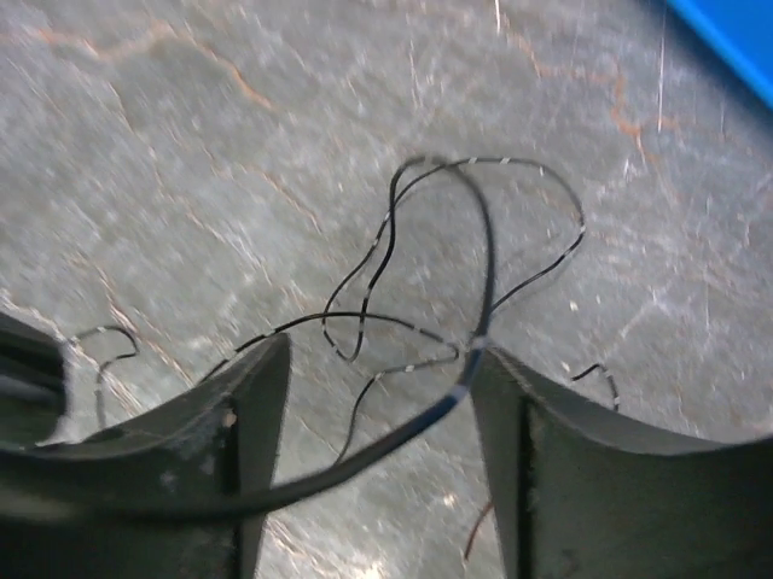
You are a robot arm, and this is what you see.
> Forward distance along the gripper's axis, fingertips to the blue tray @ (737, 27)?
Approximately 11.3 cm.
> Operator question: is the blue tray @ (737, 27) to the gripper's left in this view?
nope
